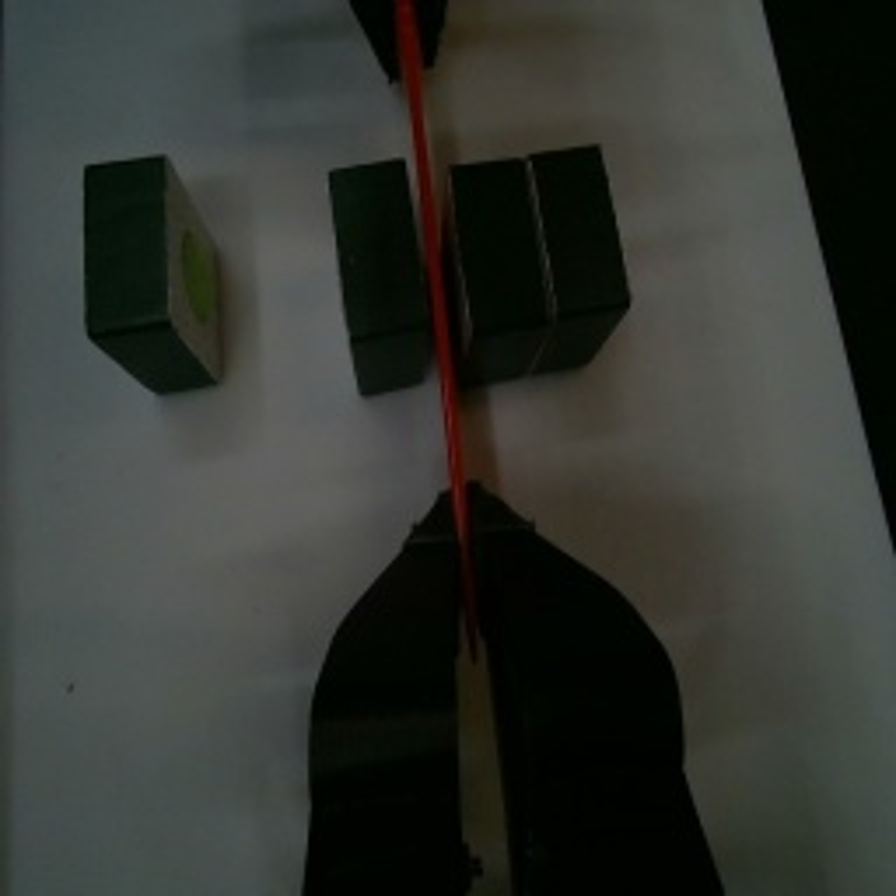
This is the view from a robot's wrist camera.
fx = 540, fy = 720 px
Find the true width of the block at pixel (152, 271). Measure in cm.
About 3.2 cm
